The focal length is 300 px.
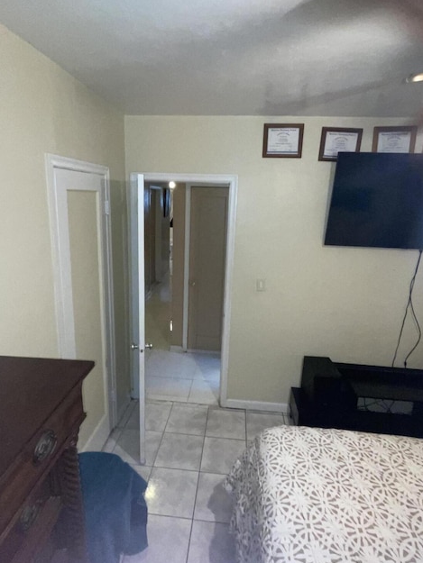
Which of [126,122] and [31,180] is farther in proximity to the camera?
[126,122]

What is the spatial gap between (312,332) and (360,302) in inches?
17.8

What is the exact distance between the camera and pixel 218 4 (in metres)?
0.89

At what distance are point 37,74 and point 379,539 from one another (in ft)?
7.28

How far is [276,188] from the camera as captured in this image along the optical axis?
2295 mm

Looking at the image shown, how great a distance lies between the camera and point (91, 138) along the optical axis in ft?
5.83

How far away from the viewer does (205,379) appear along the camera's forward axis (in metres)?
3.27

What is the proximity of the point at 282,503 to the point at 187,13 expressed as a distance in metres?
1.76

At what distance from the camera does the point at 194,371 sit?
11.3 feet

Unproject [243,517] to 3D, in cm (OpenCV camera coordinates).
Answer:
(14, 108, 149)

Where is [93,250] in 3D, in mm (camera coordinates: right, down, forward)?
(-778, -212, 1968)

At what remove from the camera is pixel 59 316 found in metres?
1.61

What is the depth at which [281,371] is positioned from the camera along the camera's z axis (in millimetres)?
2685

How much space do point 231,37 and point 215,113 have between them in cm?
111

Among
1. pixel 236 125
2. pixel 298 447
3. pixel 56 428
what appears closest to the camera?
pixel 56 428

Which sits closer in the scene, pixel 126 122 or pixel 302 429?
pixel 302 429

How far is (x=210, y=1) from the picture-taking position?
88 centimetres

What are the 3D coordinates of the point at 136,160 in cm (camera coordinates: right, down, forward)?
(-60, -98, 234)

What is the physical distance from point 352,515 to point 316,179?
197cm

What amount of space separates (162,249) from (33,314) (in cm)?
539

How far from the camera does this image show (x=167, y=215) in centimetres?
691

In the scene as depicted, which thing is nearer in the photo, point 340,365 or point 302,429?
point 302,429

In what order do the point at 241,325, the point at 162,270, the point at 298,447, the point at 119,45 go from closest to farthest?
the point at 119,45, the point at 298,447, the point at 241,325, the point at 162,270
